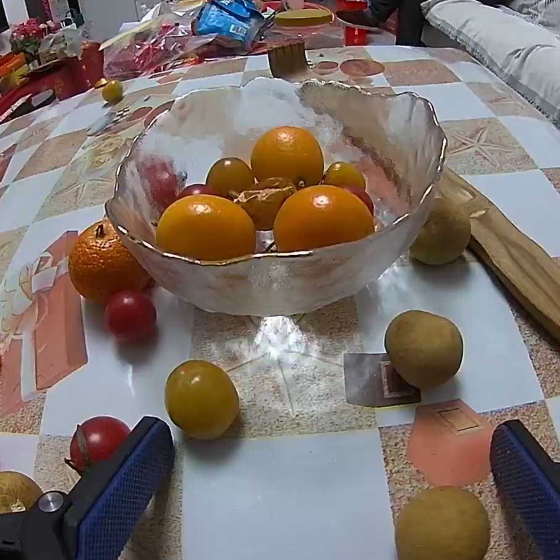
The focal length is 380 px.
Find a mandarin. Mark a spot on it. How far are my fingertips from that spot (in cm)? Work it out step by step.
Where the fingertips would meet: pixel (329, 410), depth ≈ 13.1 cm
Mandarin: pixel (324, 213), depth ≈ 12.5 cm
Ahead = object depth − fingertip depth = 12.5 − 13.1 = -0.6 cm
Right of the fingertips ≈ -0.2 cm
Down from the fingertips ≈ -6.7 cm
Total distance = √(ahead² + right² + down²) = √((-0.6)² + (-0.2)² + (-6.7)²) = 6.7 cm
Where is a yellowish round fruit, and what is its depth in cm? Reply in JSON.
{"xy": [441, 529], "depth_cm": 7.8}
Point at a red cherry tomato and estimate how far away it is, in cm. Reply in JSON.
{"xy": [132, 317], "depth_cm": 12.4}
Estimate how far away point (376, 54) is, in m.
0.331
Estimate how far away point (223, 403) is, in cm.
10.6
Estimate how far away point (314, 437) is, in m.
0.114
